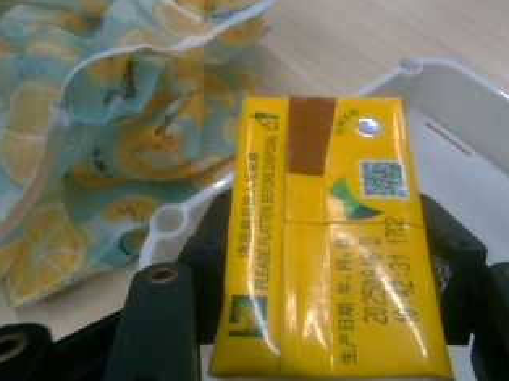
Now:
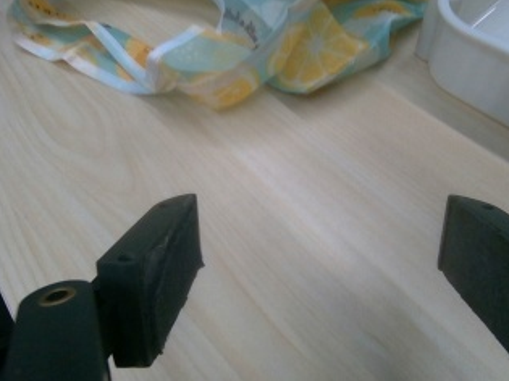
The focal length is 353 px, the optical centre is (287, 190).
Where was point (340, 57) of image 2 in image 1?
[57, 272]
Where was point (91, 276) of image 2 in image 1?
out of view
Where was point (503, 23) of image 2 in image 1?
hidden
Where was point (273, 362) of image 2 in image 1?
out of view
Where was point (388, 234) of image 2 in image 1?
out of view
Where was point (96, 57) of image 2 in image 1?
out of view
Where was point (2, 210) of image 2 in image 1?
out of view
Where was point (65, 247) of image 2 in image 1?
out of view
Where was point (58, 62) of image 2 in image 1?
out of view
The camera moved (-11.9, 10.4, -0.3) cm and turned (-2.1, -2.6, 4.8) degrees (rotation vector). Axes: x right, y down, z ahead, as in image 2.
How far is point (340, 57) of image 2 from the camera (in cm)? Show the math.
Same point in image 1: (57, 272)
Lens distortion: small
With the camera's turn undone = (57, 272) rotated by (2.1, 2.6, -4.8) degrees = (88, 274)
Parallax in x = 88 - 340 = -252 px
Pixels from centre = 88 - 287 = -199 px
Depth = (focal length × move right - pixels from centre × move ahead) / parallax = (353 × (-11.9) - (-199) × (-0.3)) / (-252) = (-4200.7 - 59.7) / (-252) = -4260.4 / (-252) = 16.9 cm
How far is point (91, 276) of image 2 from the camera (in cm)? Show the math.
Same point in image 1: out of view, so can't triangulate
Depth by eye ≈ 14.2 cm
